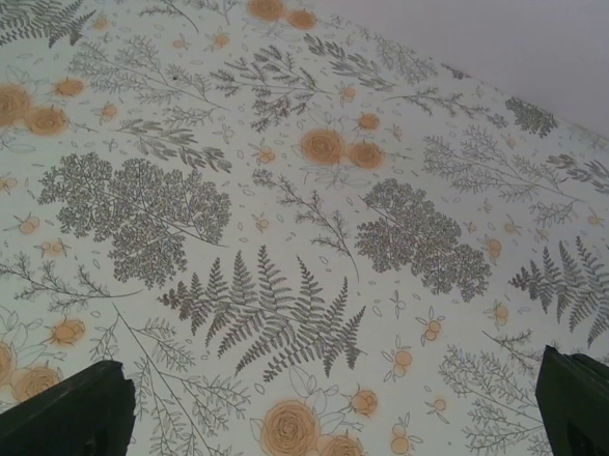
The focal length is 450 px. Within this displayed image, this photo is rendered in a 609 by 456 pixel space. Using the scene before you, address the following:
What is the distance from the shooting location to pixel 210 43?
446 mm

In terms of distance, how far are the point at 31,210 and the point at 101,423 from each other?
332 millimetres

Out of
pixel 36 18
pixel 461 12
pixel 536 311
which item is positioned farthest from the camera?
pixel 36 18

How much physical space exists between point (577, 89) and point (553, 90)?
2.2 cm

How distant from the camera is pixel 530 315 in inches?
14.19

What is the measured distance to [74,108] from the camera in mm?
404

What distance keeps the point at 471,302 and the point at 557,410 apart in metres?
0.286

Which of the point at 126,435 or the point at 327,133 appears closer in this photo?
the point at 126,435

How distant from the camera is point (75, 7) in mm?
450

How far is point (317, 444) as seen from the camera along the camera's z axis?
31.3 centimetres

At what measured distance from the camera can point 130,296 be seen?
1.128 feet

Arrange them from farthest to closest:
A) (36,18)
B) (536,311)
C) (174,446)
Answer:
(36,18) > (536,311) > (174,446)

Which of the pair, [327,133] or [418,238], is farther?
[327,133]

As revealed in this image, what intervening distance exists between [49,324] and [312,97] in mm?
290

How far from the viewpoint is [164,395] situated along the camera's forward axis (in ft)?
1.046

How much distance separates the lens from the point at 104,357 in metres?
0.326

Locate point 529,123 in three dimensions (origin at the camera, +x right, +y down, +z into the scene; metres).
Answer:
(0.232, -0.107, 0.441)

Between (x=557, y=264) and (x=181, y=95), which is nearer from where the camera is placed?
(x=557, y=264)

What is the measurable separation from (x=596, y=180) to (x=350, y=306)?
28.3 centimetres

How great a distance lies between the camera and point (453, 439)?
319 mm

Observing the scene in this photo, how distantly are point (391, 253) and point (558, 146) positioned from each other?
0.219m

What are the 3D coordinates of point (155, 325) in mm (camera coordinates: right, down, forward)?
(-109, 72, 337)

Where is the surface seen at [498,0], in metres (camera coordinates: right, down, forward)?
(0.173, -0.203, 0.381)
